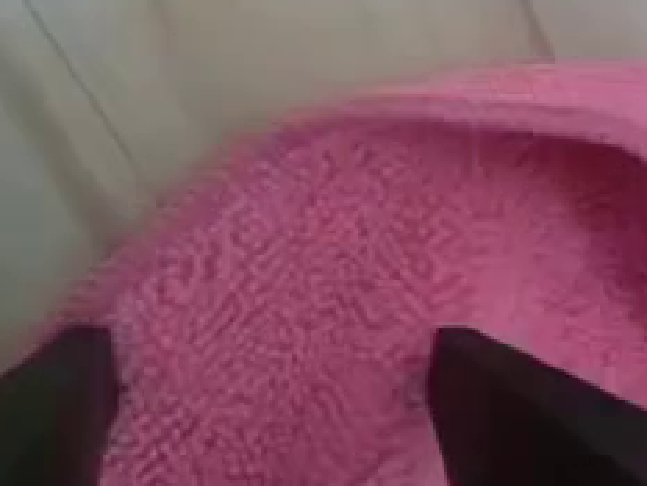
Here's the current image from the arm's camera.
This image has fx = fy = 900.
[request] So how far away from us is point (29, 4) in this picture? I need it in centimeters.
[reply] 8.9 cm
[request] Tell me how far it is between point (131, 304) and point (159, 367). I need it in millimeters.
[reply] 8 mm
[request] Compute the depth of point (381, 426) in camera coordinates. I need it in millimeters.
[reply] 113 mm
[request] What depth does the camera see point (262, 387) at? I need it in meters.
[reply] 0.105 m
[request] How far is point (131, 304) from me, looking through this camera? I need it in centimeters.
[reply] 9.8 cm
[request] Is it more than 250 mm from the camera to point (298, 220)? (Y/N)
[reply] N
